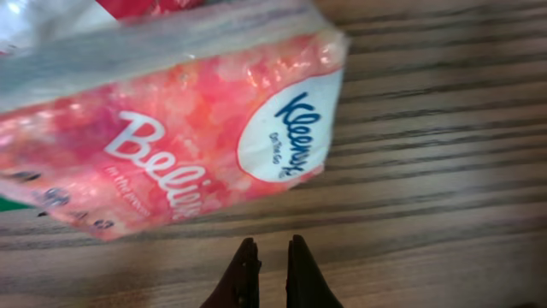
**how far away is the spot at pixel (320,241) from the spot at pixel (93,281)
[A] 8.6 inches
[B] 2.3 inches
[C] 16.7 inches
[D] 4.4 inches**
[D]

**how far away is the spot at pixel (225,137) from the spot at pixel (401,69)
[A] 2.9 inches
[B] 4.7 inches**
[A]

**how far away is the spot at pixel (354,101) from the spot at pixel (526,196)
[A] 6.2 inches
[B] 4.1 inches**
[B]

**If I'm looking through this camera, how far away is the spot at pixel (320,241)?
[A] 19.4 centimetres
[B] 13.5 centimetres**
[B]

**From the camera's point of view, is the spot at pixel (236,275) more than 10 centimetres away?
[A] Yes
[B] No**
[B]

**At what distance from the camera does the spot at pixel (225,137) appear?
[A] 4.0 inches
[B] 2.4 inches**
[B]

